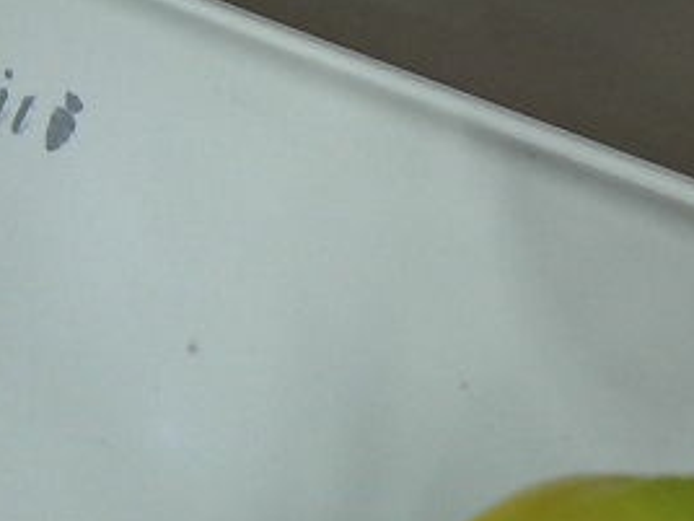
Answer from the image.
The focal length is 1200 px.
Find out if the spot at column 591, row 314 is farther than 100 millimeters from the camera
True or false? True.
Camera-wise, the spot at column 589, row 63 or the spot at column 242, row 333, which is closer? The spot at column 589, row 63.
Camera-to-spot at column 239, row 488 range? 295 millimeters.
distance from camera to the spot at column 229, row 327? 282 millimeters.
